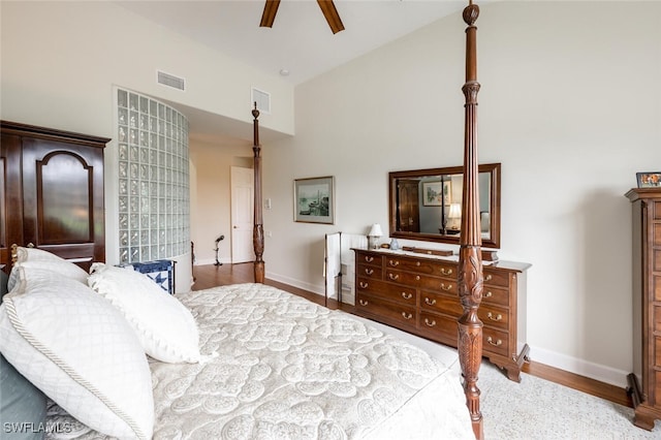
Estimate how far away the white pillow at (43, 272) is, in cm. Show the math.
Edge pixels: (8, 282), (88, 274)
Real size ≈ 28.6 cm
Size in pixels = sqrt((88 - 8)^2 + (282 - 274)^2) = 80 px
Focal length ≈ 290 px
Depth = focal length * real size / size in pixels = 290 * 28.6 / 80 = 103.7 cm
